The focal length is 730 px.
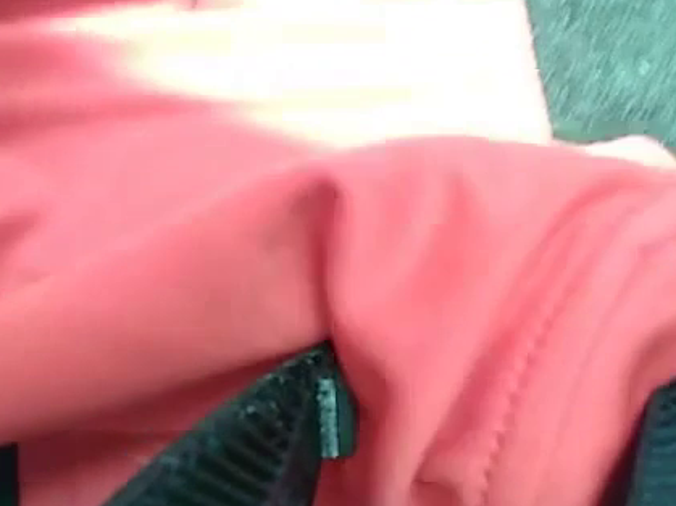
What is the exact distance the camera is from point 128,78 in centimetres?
15.5

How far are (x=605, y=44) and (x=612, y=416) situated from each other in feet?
0.293

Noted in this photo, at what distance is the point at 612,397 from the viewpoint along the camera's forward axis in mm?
106

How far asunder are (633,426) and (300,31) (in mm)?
104

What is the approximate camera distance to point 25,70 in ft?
0.501

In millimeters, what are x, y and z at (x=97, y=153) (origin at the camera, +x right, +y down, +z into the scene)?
(-49, -20, 154)

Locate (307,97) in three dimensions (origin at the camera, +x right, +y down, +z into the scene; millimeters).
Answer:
(-7, -33, 157)

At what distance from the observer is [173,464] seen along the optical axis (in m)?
0.097

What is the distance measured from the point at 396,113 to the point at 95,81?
6.3cm

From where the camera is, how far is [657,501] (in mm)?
87

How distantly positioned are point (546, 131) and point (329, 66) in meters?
0.049

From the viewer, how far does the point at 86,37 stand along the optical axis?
156 millimetres

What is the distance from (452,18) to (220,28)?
0.050 meters

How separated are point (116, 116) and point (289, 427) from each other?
81 mm

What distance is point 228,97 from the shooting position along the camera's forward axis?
15.6 cm

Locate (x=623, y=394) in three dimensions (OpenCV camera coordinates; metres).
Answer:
(0.042, 0.021, 0.106)

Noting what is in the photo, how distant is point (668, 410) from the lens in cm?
10.5

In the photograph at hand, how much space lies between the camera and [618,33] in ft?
0.517
